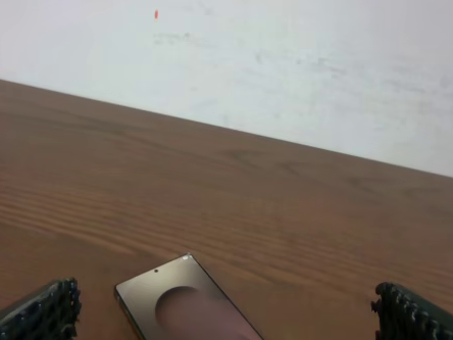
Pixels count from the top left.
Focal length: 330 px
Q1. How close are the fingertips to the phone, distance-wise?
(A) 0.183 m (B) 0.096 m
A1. (A) 0.183 m

